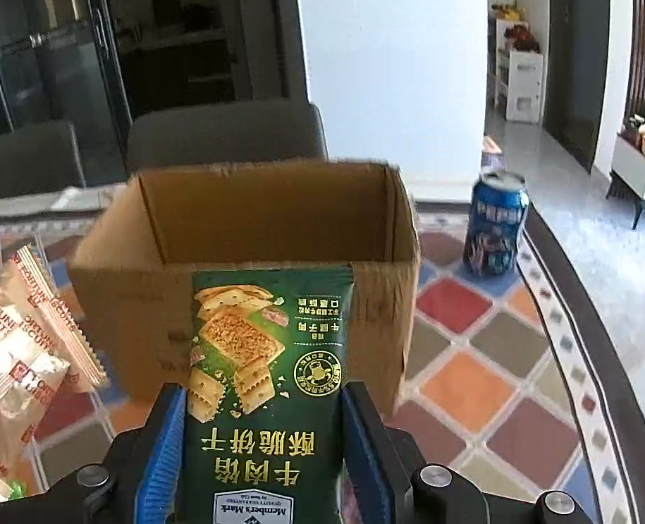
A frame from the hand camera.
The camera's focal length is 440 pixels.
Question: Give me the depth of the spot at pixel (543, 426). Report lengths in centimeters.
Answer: The camera is 30.7 cm from the spot at pixel (543, 426).

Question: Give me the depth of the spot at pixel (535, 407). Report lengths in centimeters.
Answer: The camera is 32.3 cm from the spot at pixel (535, 407).

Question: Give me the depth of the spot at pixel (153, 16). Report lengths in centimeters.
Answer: The camera is 304.5 cm from the spot at pixel (153, 16).

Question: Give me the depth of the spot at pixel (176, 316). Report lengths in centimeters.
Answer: The camera is 27.0 cm from the spot at pixel (176, 316).

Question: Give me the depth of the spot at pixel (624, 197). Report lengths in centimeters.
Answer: The camera is 203.2 cm from the spot at pixel (624, 197).

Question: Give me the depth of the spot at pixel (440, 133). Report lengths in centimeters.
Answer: The camera is 140.9 cm from the spot at pixel (440, 133).

